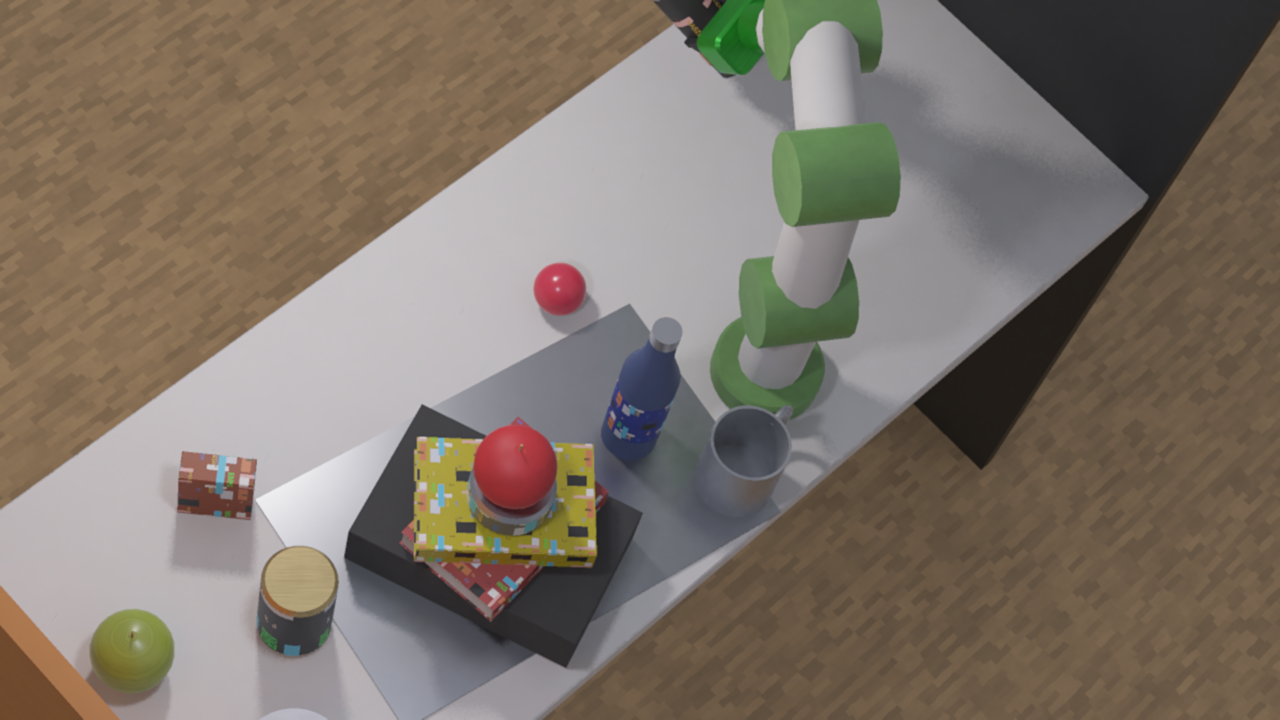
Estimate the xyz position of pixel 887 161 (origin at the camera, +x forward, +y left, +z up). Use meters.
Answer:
(2.528, -0.233, 0.187)

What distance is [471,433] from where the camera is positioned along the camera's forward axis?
2702mm

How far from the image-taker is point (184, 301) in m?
3.60

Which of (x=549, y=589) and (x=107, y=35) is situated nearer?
(x=549, y=589)

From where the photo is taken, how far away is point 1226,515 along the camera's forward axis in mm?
3718

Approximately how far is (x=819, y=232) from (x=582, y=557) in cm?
38.9

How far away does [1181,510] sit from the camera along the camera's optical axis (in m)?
3.71

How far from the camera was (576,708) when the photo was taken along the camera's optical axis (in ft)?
11.25

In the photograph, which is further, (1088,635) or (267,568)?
(1088,635)

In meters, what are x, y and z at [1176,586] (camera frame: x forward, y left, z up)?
(3.653, -0.731, -0.308)

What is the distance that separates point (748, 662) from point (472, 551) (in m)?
0.99

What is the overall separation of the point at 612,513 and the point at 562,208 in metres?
0.40

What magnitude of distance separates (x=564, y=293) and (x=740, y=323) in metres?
0.19

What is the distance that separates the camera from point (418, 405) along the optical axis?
2784mm

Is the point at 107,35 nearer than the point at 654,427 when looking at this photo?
No

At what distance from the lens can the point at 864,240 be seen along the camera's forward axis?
2969mm

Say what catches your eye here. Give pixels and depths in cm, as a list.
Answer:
- mug (743,459): 281.0 cm
- bottle (644,394): 266.7 cm

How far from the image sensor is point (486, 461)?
99.24 inches
